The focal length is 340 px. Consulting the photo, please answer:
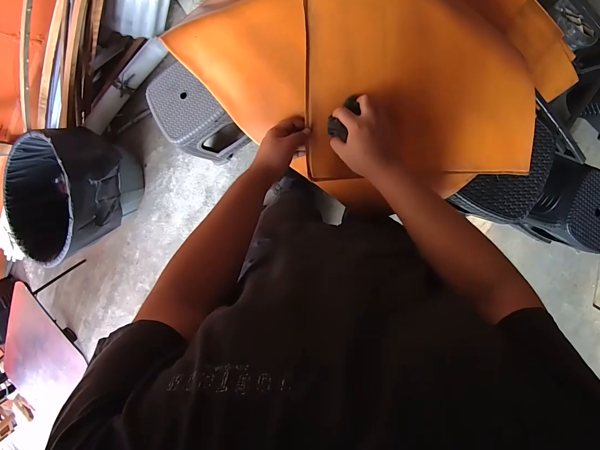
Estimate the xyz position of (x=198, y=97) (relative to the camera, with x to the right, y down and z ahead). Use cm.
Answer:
(-34.4, -41.5, 102.9)

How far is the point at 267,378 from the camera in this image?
208 millimetres

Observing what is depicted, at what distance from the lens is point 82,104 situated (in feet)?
4.578

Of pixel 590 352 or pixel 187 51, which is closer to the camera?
pixel 187 51

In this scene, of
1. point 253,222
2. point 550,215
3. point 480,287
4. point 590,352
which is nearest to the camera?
point 480,287

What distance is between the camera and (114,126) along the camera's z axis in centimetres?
155.2

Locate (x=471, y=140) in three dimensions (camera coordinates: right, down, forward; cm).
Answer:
(34.6, -17.2, 60.8)

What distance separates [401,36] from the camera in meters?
0.543

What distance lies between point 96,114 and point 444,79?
1.583 m

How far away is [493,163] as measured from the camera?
0.632m

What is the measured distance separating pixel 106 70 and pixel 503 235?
2.242 meters

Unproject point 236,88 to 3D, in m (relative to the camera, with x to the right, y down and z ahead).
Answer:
(-0.129, -0.266, 0.619)

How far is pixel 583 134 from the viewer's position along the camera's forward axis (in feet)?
4.072

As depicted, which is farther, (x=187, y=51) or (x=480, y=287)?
(x=187, y=51)

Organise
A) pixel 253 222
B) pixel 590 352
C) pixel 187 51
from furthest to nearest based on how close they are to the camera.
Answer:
1. pixel 590 352
2. pixel 187 51
3. pixel 253 222

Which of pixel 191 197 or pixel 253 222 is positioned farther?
pixel 191 197

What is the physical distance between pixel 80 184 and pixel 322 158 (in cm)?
98.3

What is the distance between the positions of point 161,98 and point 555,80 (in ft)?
4.587

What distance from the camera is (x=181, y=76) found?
39.33 inches

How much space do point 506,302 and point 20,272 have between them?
309.9 cm

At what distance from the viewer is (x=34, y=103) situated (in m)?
1.255

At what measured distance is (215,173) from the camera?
159.2cm

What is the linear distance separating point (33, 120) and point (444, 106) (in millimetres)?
1874
